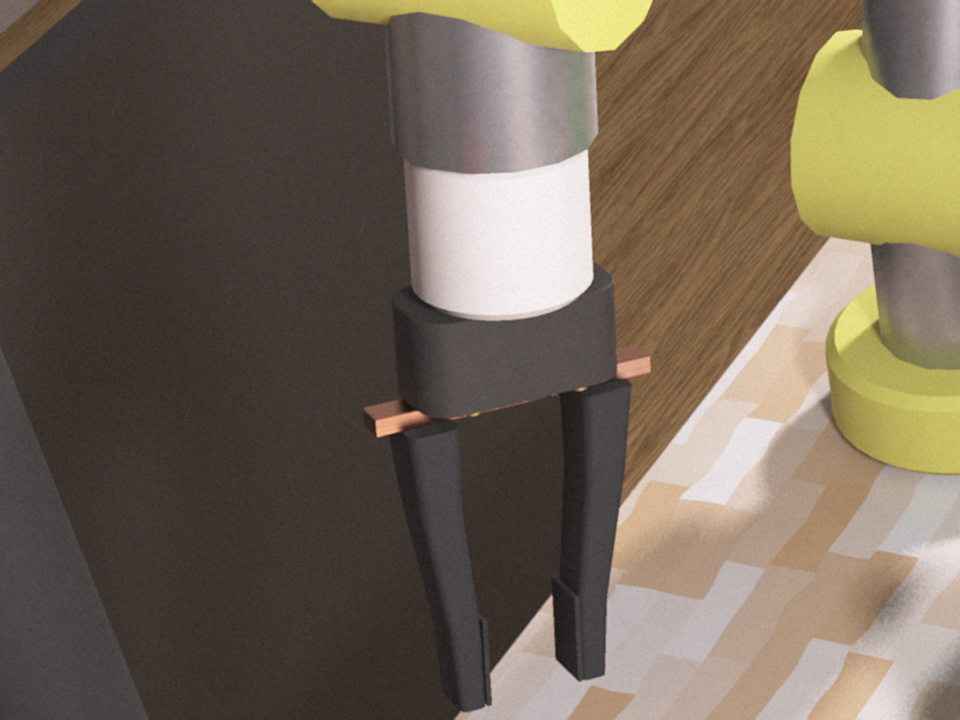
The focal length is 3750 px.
which nearer the spot at pixel (570,280) vs the spot at pixel (889,672) = The spot at pixel (570,280).
the spot at pixel (936,414) z distance from camera = 1349 mm.
the spot at pixel (279,173) depth estimate = 1585 mm.
the spot at pixel (475,113) distance to camera = 1029 mm.
the spot at pixel (457,61) camera distance = 1023 mm.
the spot at pixel (518,152) camera range = 1034 mm.
